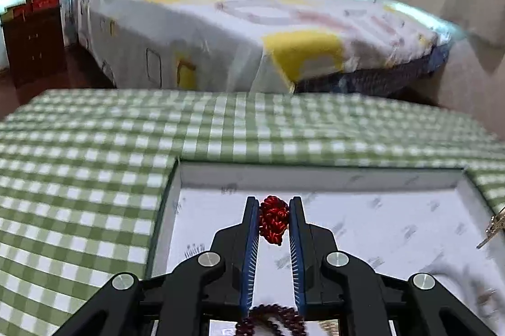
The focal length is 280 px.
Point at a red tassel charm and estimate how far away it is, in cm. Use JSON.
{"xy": [273, 212], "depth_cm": 12.0}
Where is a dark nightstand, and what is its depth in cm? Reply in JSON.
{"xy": [46, 58], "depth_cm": 138.3}
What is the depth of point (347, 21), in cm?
79.6
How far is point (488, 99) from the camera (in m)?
1.312
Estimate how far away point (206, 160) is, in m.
0.249
